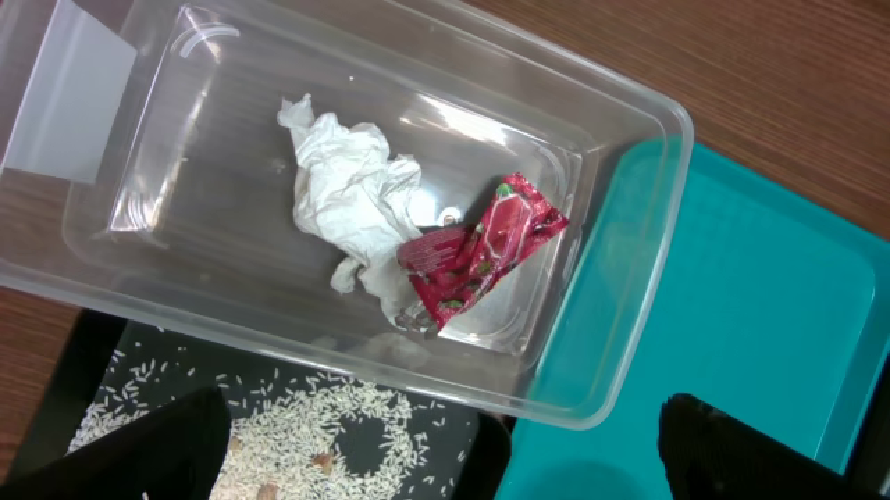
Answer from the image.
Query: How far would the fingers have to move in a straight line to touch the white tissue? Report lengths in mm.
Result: About 189mm
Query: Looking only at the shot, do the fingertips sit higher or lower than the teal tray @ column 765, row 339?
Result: Lower
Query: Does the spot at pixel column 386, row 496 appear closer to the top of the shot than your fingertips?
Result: No
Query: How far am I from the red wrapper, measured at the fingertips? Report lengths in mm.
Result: About 195mm
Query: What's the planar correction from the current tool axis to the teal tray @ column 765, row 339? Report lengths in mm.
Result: 274mm right and 165mm down
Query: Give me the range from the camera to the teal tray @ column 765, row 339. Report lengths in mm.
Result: About 385mm
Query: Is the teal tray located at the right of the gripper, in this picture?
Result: Yes
